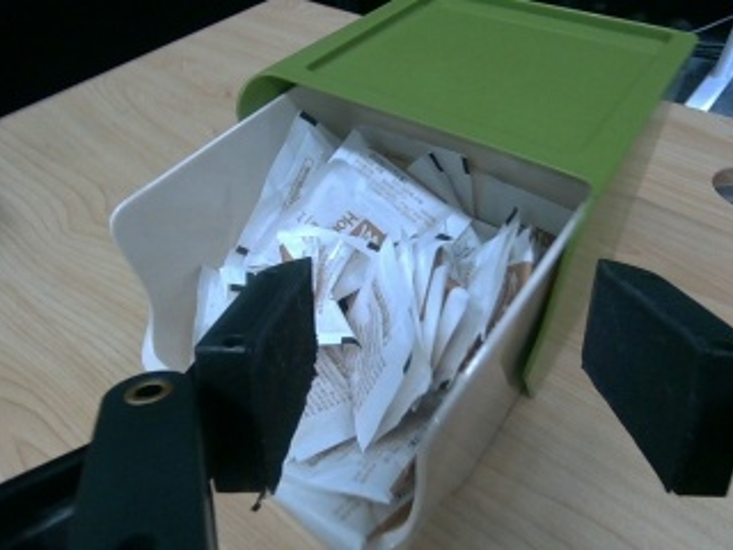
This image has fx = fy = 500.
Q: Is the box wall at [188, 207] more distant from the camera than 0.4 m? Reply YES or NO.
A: NO
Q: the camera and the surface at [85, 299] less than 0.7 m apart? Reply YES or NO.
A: YES
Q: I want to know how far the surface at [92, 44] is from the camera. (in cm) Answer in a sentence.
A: Measured from the camera, the surface at [92, 44] is 66.2 cm away.
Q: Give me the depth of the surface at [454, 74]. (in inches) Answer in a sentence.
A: In camera coordinates, the surface at [454, 74] has a depth of 7.7 in.
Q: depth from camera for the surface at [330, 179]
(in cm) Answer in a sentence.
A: The camera sees the surface at [330, 179] at a depth of 20.7 cm.
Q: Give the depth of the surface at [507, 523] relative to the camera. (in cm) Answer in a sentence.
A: The range from the camera to the surface at [507, 523] is 19.9 cm.
